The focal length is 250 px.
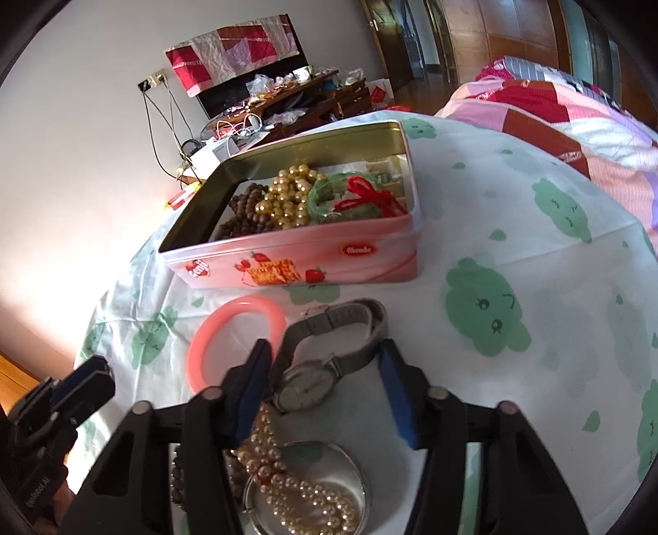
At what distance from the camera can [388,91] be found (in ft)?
6.635

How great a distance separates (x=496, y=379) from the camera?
0.091 metres

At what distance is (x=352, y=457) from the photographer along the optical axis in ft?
0.308

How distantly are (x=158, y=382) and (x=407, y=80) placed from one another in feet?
12.423

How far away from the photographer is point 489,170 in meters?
0.168

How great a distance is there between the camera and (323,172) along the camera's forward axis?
240 mm

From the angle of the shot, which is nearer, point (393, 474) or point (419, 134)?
point (393, 474)

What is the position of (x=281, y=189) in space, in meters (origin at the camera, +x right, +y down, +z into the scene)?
(-0.035, -0.082, 0.215)

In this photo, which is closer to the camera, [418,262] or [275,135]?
[418,262]

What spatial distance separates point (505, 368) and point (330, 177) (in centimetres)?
18.8

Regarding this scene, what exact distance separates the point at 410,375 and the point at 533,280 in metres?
0.101

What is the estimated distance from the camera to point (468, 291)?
12.4 cm

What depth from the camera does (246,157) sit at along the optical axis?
0.809 feet

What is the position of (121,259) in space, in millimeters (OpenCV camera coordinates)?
(-1141, -122, 1105)

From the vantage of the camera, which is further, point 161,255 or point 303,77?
point 303,77

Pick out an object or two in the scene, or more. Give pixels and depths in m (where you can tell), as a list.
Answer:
- pink bangle [234, 329]
- pearl necklace [313, 494]
- silver wristwatch [304, 387]: 0.106 m
- silver hoop [357, 469]
- tin [296, 263]: 0.147 m

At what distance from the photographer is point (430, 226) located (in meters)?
0.160

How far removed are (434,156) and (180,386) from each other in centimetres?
28.9
